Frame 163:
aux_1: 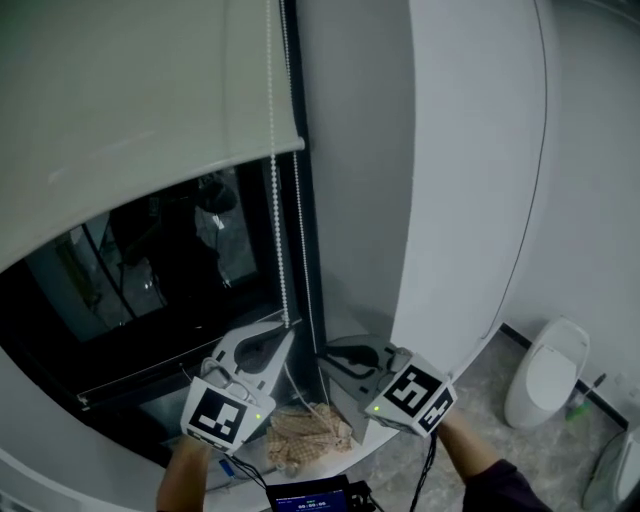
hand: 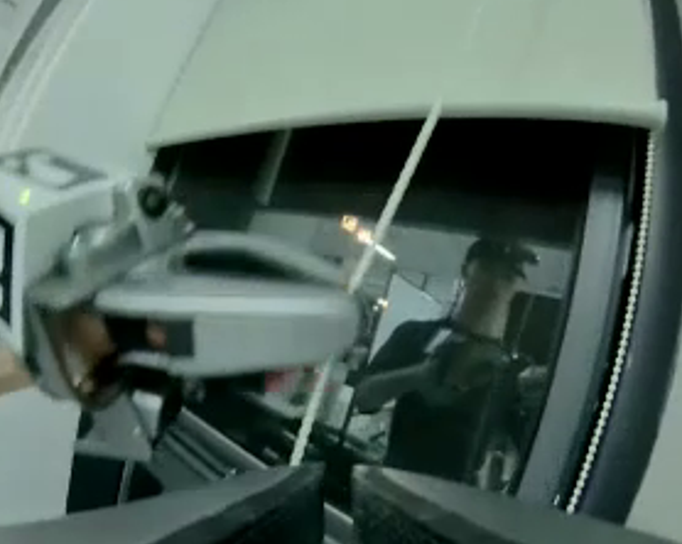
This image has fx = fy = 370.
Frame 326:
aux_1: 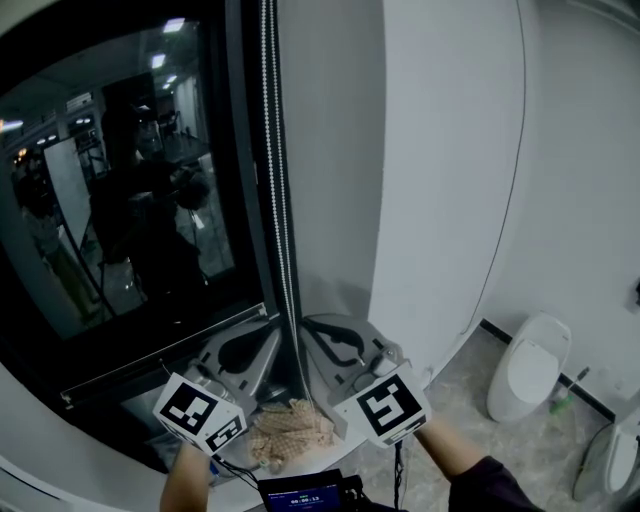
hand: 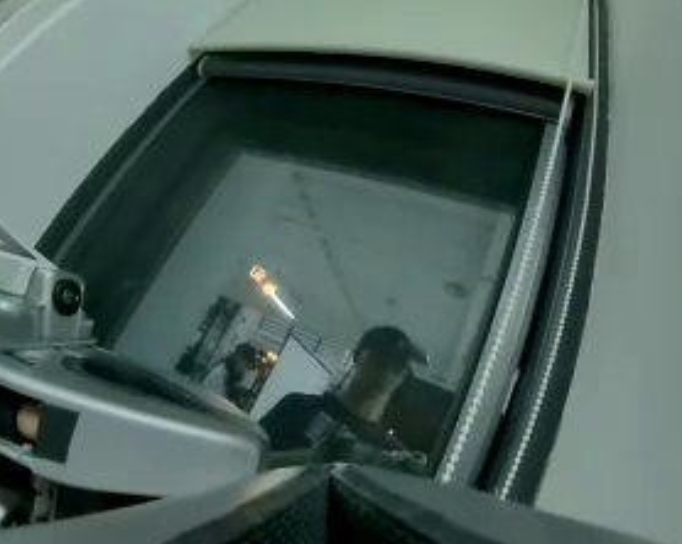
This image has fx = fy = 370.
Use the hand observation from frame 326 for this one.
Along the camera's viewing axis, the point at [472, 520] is 68 millimetres out.
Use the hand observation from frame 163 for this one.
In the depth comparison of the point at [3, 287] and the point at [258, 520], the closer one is the point at [258, 520].
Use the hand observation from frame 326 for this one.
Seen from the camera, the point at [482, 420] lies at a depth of 342 millimetres.
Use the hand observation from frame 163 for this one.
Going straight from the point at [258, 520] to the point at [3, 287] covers 136 millimetres.
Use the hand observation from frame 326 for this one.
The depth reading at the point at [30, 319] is 132 millimetres.
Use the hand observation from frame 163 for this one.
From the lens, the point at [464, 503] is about 74 millimetres away.
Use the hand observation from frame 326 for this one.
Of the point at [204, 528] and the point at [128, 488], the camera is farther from the point at [128, 488].
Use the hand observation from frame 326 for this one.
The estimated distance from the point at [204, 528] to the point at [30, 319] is 131 millimetres.
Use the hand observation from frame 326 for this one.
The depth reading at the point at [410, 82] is 564 millimetres.
